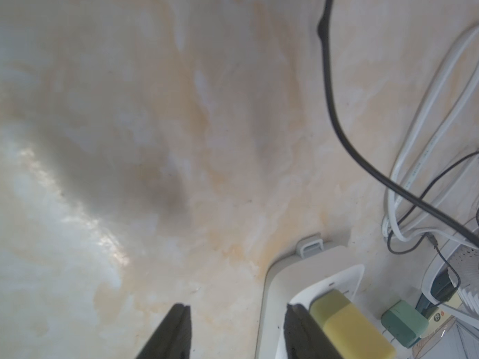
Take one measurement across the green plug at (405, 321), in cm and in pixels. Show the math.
True size: about 5.2 cm
Edges: (392, 335), (417, 310)
Size in pixels = sqrt((417 - 392)^2 + (335 - 310)^2) = 35 px
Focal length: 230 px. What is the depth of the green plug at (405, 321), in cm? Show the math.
Depth = focal length * true size / size in pixels = 230 * 5.2 / 35 = 34.2 cm
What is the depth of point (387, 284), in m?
0.311
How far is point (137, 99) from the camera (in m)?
0.088
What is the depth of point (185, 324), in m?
0.085
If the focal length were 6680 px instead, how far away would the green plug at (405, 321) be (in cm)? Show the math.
Depth = focal length * true size / size in pixels = 6680 * 5.2 / 35 = 992.5 cm
